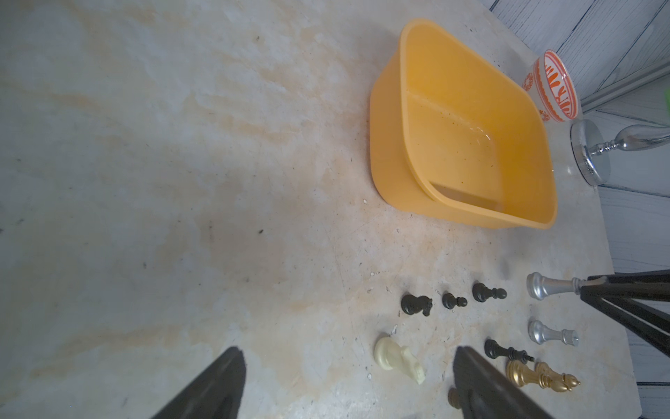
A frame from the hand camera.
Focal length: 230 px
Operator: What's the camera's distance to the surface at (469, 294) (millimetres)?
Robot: Approx. 272 mm
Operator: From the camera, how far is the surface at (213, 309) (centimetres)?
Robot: Approx. 15.0 cm
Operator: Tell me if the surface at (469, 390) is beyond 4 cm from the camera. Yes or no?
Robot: Yes
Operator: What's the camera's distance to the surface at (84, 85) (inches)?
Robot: Approx. 5.4 in
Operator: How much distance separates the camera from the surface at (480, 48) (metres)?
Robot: Approx. 0.392 m
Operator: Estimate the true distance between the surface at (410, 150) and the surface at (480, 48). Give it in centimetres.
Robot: Approx. 36.2 cm
